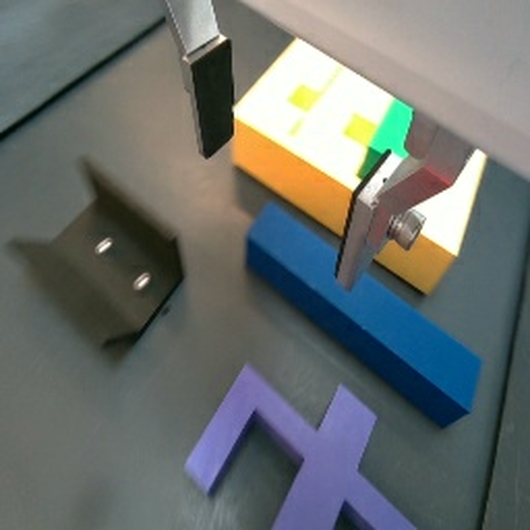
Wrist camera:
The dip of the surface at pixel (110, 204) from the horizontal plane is 86°.
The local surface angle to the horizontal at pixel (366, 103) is 4°.
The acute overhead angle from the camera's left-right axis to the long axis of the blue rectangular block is 35°.
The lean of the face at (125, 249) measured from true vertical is 89°.
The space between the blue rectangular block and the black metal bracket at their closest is 0.058 m.
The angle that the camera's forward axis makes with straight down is 34°.
